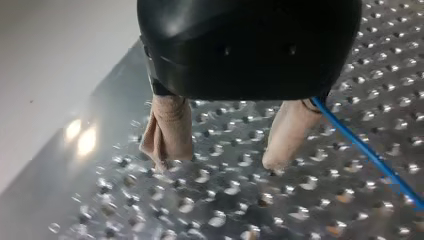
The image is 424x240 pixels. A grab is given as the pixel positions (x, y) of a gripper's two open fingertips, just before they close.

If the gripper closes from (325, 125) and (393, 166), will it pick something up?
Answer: Yes

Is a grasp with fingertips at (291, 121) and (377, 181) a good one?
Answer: No

